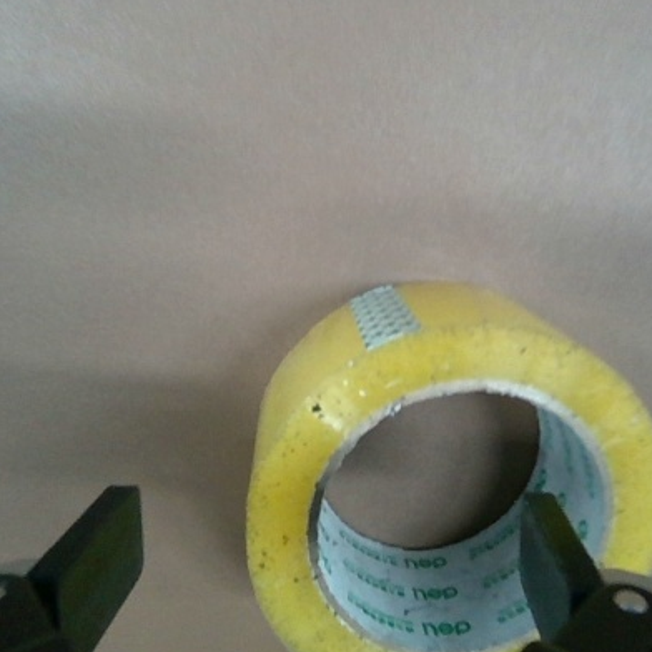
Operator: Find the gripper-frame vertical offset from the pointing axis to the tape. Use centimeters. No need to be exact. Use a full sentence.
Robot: To line the gripper up with the tape in its own frame, it must move 3 centimetres down.
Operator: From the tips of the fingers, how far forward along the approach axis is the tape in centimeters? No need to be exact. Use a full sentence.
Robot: Depth-wise, along the approach, the tape lies in front of the fingers by 1 centimetre.
